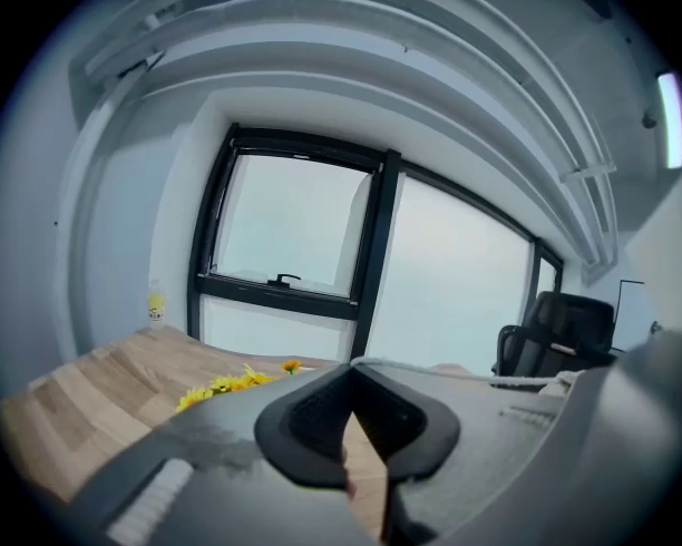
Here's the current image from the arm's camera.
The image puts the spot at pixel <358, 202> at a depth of 870 mm.
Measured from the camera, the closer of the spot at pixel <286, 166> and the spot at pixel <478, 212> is the spot at pixel <286, 166>.
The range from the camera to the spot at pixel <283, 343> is 857 mm.
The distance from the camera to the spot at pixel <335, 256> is 889 mm.
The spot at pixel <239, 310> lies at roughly 811 mm from the camera.
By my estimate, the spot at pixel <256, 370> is 440 mm from the camera.
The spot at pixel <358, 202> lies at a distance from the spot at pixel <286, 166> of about 439 mm.
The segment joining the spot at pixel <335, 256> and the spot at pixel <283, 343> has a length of 556 mm.
